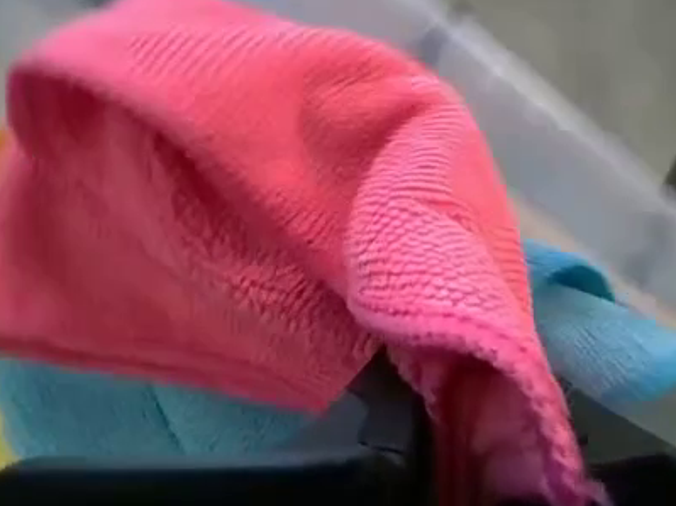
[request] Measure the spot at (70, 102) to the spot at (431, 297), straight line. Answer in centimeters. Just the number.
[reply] 9.9
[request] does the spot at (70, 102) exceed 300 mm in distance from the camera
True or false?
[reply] false
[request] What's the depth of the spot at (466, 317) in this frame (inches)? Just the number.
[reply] 3.1
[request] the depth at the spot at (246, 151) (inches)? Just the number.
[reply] 4.5
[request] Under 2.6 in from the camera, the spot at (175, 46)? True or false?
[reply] false
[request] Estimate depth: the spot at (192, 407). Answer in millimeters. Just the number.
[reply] 161
